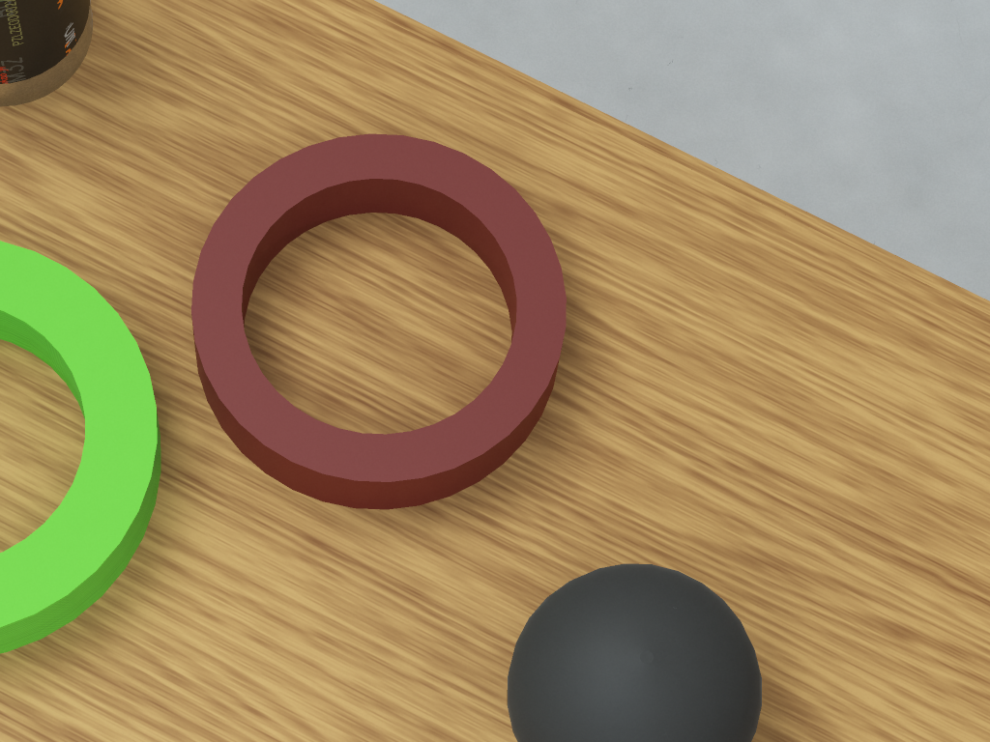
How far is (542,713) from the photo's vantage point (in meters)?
0.808

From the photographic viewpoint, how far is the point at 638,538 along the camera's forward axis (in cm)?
88.1

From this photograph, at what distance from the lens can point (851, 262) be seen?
91.4cm

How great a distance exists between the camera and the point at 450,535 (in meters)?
0.878

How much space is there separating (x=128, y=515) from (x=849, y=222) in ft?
1.608

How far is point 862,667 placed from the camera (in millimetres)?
871

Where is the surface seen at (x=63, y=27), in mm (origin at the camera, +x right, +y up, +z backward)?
(-121, 97, -891)

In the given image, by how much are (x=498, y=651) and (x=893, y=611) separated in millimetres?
110

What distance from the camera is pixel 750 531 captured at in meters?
0.883

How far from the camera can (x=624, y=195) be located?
917mm

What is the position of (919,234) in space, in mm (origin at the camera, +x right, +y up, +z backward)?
(170, 55, -1266)

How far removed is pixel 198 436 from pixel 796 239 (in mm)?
181

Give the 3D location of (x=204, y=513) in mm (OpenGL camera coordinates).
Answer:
(-80, -39, -877)

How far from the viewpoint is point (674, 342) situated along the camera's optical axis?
90.2 cm

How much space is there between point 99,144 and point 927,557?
26.4 cm

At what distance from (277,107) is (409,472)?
12.8 centimetres

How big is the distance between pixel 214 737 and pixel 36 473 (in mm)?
90

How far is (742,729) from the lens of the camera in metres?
0.813
